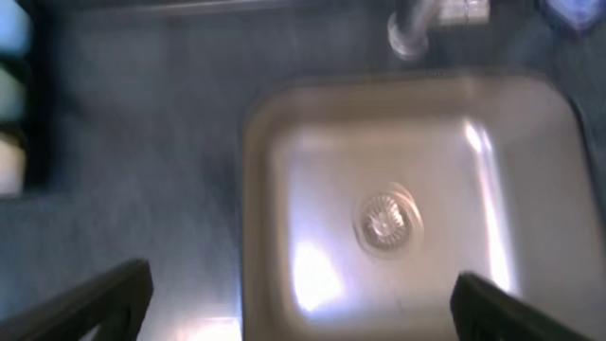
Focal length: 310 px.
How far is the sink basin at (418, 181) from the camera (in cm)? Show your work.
Real size ≈ 42.6 cm
Edges: (244, 208), (594, 206)
Apparent size = √((594 - 244)² + (208 - 206)²) = 350 px
Depth = focal length × real size / apparent size = 310 × 42.6 / 350 = 37.7 cm
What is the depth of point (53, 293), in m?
0.362
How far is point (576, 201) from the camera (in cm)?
37.5
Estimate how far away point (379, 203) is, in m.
0.377
